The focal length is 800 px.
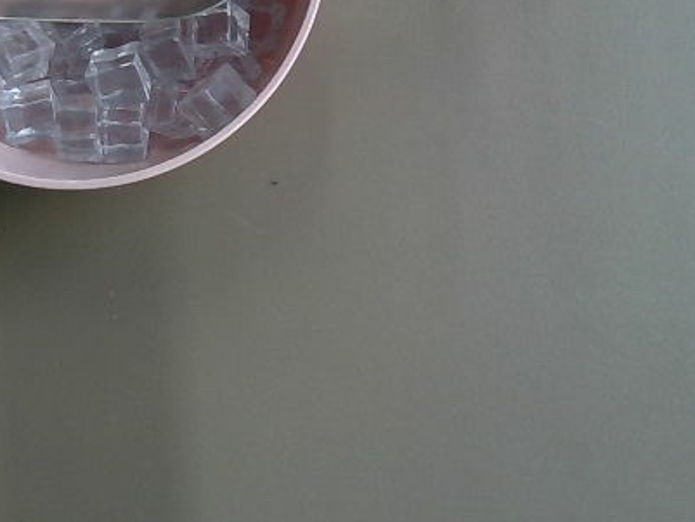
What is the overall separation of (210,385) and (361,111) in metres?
0.16

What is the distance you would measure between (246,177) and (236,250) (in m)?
0.04

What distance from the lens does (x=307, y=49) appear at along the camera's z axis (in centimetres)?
40.7

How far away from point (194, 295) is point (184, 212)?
1.68 inches

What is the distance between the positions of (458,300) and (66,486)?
0.22m

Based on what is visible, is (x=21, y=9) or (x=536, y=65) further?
(x=536, y=65)

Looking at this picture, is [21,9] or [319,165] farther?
[319,165]

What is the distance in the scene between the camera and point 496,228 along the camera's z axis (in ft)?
1.36

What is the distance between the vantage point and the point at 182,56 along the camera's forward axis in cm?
34.2

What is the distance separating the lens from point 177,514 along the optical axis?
1.327ft

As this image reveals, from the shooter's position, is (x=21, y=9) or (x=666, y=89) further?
(x=666, y=89)

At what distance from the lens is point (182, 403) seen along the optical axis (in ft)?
1.32

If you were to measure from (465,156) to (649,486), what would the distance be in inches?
7.40

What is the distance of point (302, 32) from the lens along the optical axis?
311mm

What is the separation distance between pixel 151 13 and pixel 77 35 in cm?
4.3

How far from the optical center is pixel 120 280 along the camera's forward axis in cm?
40.0

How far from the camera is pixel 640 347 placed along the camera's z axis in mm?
422

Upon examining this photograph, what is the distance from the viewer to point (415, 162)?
1.351 feet

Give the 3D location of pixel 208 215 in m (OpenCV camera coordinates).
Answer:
(-0.071, -0.023, 0.404)

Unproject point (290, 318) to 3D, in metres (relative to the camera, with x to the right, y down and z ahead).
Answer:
(-0.029, 0.029, 0.408)

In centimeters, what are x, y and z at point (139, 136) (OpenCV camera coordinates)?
(-9.3, -5.6, 35.1)
